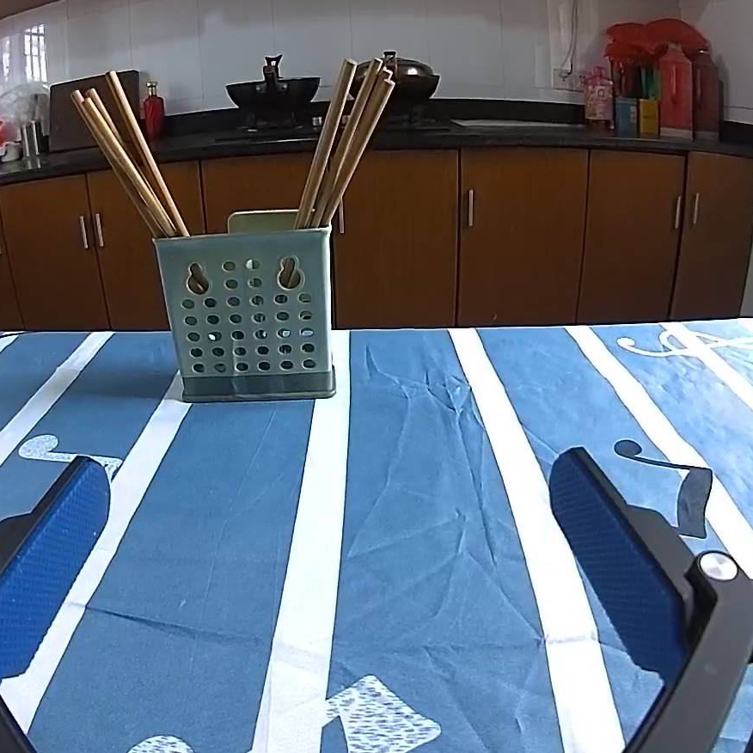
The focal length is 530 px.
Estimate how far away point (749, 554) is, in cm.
22.0
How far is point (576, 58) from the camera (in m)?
1.85
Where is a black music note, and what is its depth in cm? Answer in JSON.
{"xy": [697, 485], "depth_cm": 29.1}
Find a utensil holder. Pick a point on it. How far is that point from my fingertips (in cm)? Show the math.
Where the fingertips would meet: at (335, 451), depth ≈ 12.9 cm
Utensil holder: at (247, 295), depth ≈ 40.3 cm
Forward = object depth - fingertip depth = 40.3 - 12.9 = 27.4 cm
Right of the fingertips ≈ -6.5 cm
Down from the fingertips ≈ -4.4 cm
Distance = sqrt(forward^2 + right^2 + down^2) = sqrt(27.4^2 + (-6.5)^2 + (-4.4)^2) = 28.5 cm
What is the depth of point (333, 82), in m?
1.95
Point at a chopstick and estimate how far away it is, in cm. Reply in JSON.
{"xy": [339, 101], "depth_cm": 32.3}
